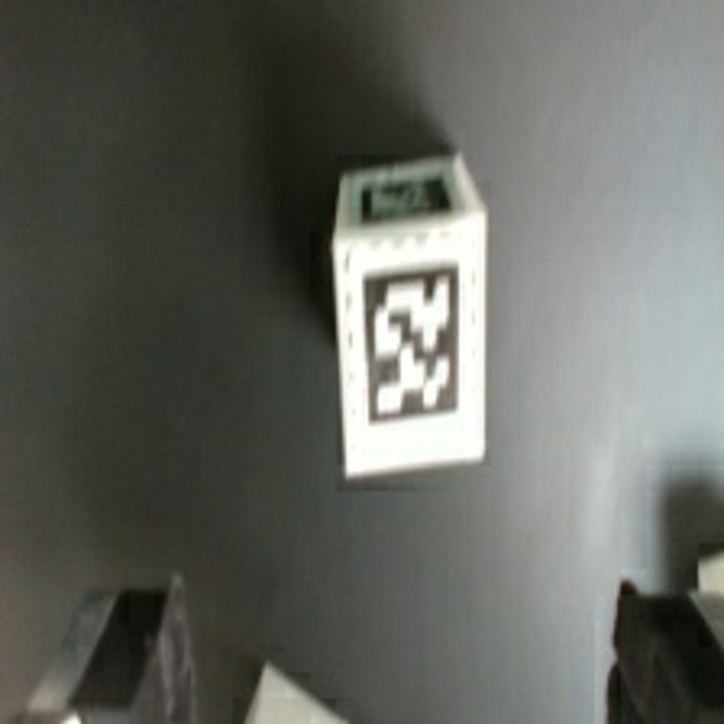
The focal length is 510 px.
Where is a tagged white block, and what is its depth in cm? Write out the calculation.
Position in the image: (412, 240)
Opposite edges: (337, 315), (483, 315)
Span in the image = 483 - 337 = 146 px
Physical span ≈ 3.0 cm
Depth = focal length · physical span / span in the image = 510 · 3.0 / 146 = 10.5 cm
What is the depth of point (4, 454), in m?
0.144
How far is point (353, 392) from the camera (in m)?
0.108
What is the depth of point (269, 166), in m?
0.127
